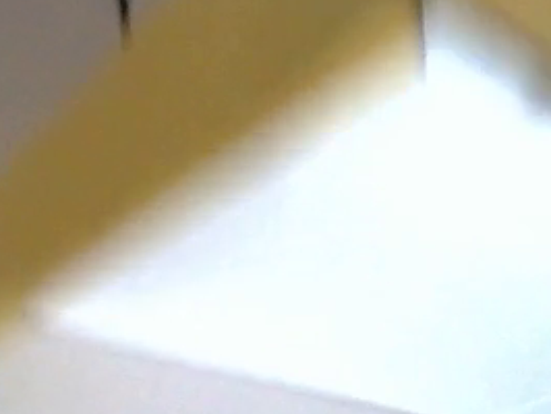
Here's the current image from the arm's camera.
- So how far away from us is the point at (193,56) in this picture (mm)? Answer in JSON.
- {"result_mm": 109}
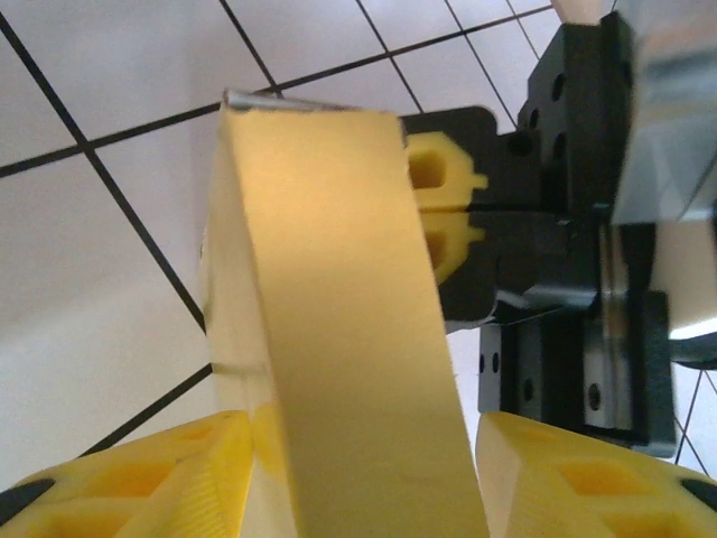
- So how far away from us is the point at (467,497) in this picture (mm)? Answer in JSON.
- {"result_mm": 73}
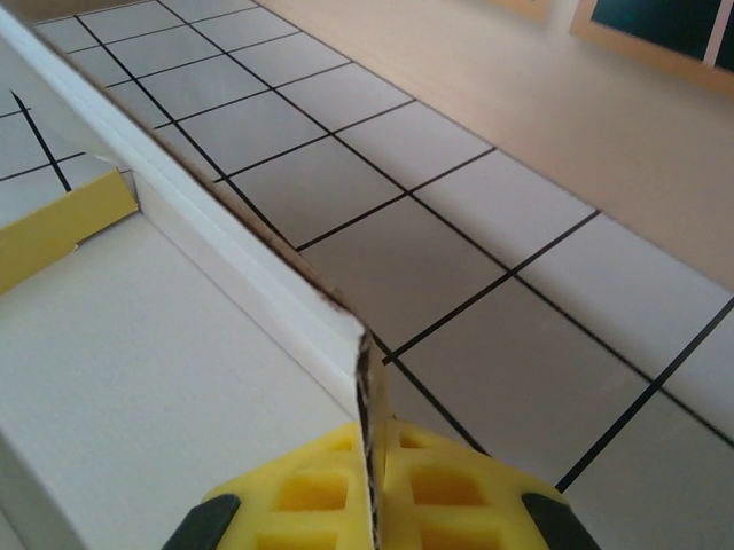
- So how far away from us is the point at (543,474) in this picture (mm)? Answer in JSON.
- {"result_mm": 209}
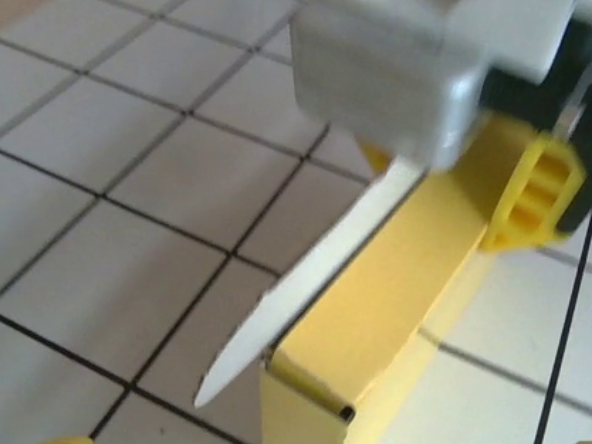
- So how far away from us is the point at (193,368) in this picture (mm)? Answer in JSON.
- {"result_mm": 297}
